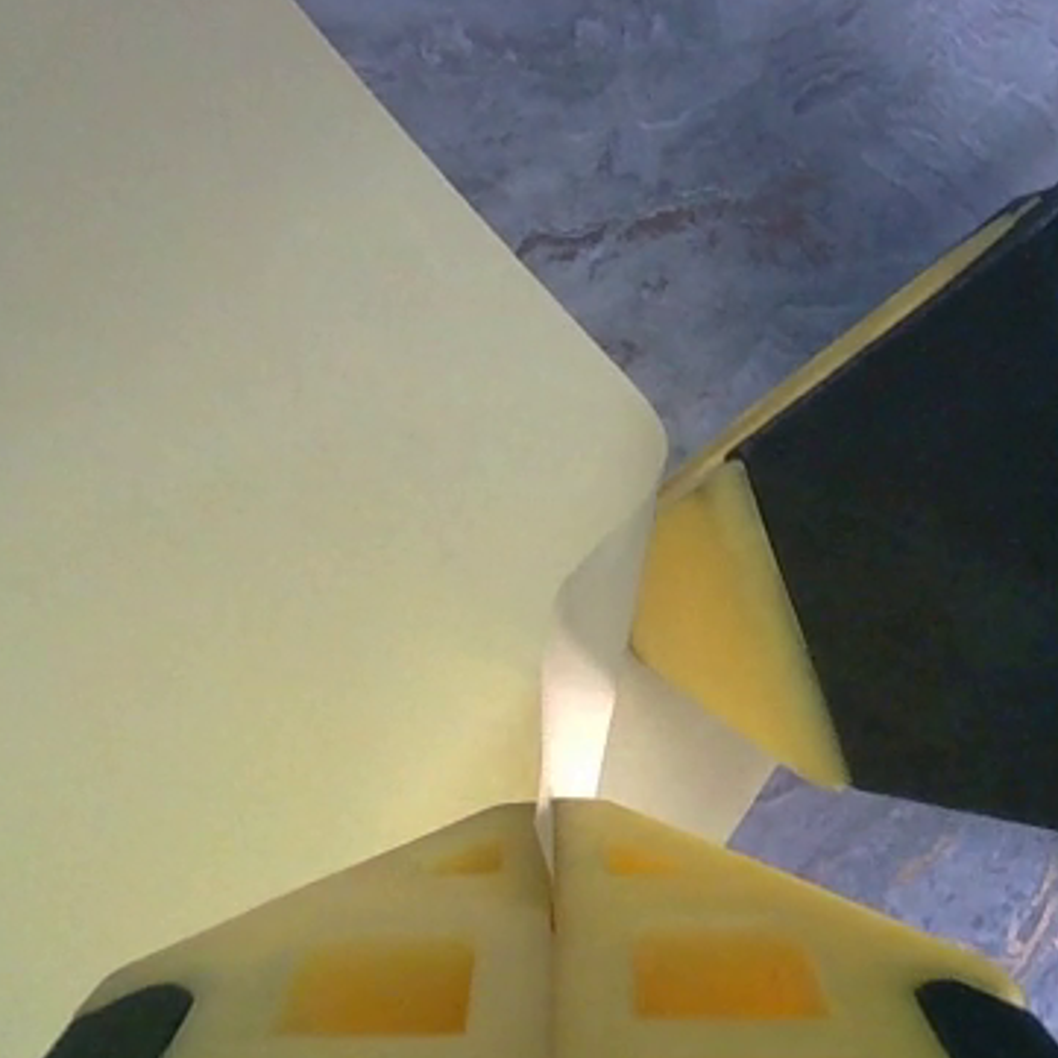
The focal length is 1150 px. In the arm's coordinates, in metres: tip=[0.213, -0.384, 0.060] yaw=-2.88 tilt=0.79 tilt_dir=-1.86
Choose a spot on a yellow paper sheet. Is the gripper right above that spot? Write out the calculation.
Yellow paper sheet: at (101, 479)
Where the gripper would land: (373, 814)
Gap right in the image ≈ -0.032 m
Gap up in the image ≈ 0.035 m
Image right, in the arm's axes = (cos(yaw), sin(yaw)) = (cos(-2.88), sin(-2.88)) = (-0.966, -0.259)
Image up, in the arm's axes = (-sin(yaw), cos(yaw)) = (0.259, -0.966)
Move = gap right · image right + gap up · image up = -0.032 · (-0.966, -0.259) + 0.035 · (0.259, -0.966) = (0.040, -0.026) m
Target = tip + move = (0.213, -0.384) + (0.040, -0.026) = (0.253, -0.410) m
Distance to move = √(0.040² + (-0.026)²) = 0.048 m
Lined up (within 0.02 m)? 0.048 ≥ 0.02, so no
